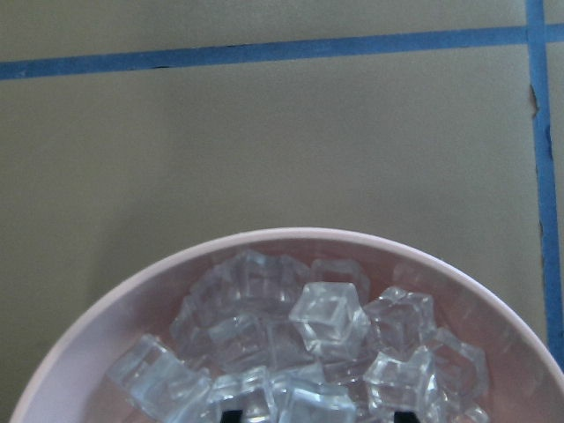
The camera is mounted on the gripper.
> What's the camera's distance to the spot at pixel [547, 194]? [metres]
It's roughly 0.231 m from the lens.
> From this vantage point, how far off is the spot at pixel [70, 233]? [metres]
0.230 m, roughly.
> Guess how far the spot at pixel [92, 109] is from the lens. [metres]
It's about 0.230 m away.
